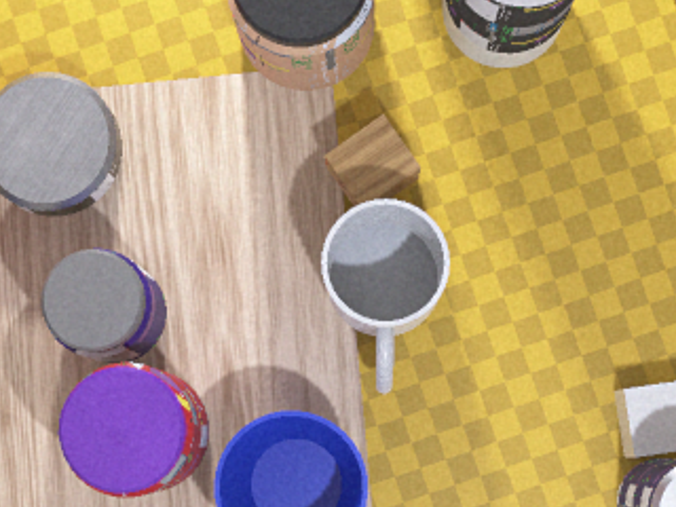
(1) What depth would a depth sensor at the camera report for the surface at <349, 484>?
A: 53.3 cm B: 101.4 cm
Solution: B: 101.4 cm
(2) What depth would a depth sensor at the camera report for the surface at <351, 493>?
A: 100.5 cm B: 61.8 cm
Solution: A: 100.5 cm
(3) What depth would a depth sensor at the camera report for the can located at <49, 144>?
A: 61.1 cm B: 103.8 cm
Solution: B: 103.8 cm
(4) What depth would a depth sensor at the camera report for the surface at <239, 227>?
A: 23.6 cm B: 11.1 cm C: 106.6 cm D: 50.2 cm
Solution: C: 106.6 cm
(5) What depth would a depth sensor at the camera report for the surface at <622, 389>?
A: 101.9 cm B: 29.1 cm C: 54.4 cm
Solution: A: 101.9 cm
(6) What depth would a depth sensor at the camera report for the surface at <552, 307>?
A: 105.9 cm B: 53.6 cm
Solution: A: 105.9 cm
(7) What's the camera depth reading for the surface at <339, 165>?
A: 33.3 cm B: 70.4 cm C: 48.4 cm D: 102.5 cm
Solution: D: 102.5 cm
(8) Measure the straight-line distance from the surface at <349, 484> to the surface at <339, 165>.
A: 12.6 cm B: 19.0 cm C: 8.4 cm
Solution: B: 19.0 cm
